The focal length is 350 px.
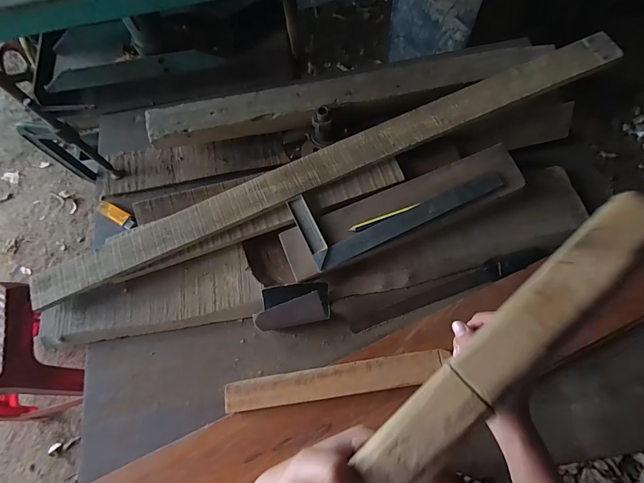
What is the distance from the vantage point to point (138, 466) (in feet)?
1.579

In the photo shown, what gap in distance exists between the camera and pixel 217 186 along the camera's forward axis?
0.587 meters

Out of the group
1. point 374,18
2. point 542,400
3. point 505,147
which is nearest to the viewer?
point 542,400

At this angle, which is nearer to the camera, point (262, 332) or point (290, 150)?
point (262, 332)

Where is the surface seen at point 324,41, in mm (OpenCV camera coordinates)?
(13, -1026, 1807)

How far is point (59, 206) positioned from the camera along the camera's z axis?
61.94 inches

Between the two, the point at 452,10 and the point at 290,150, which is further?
the point at 452,10

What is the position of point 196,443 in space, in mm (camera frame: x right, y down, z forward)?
(-172, 278, 485)

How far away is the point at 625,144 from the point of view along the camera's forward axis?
1.458 m

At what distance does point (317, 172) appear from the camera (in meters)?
0.544

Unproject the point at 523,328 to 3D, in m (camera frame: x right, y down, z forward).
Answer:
(0.121, 0.052, 0.212)

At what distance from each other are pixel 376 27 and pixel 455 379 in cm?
194.0

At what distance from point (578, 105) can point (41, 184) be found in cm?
238.2

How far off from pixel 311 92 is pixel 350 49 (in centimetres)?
136.4

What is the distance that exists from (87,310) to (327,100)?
0.511 metres

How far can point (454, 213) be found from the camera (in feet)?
1.690

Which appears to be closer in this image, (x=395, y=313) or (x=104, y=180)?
(x=395, y=313)

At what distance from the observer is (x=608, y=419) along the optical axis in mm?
468

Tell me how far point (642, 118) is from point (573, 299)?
5.889 ft

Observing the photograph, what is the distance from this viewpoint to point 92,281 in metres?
0.532

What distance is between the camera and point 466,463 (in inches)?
17.72

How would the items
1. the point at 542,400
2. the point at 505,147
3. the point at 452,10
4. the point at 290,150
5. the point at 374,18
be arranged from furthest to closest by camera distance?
the point at 374,18 → the point at 452,10 → the point at 290,150 → the point at 505,147 → the point at 542,400

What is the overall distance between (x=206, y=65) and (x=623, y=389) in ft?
2.729
